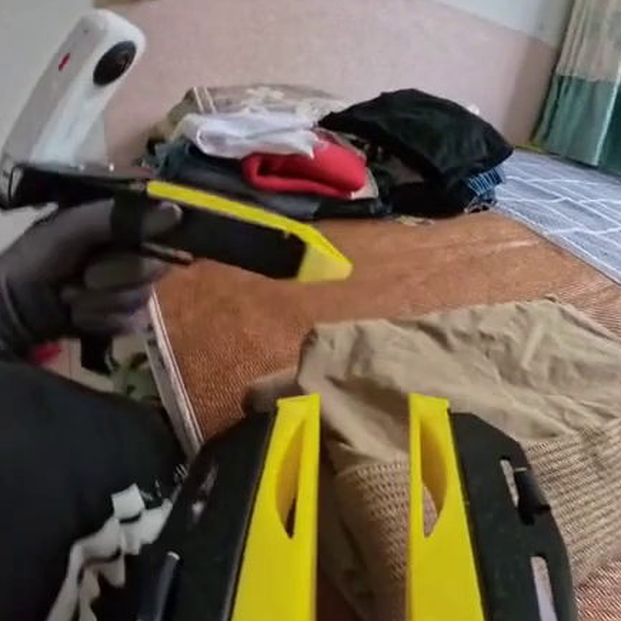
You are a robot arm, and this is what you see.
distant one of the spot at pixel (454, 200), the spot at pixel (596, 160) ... The spot at pixel (596, 160).
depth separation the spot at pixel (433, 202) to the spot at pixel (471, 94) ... 1065 mm.
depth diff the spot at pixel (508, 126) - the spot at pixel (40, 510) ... 2017 mm.
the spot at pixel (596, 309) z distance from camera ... 608 mm.
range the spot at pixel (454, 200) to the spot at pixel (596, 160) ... 1718 mm.
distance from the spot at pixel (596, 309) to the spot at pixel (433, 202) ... 448 mm.
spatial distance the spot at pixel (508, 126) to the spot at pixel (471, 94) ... 376 mm.
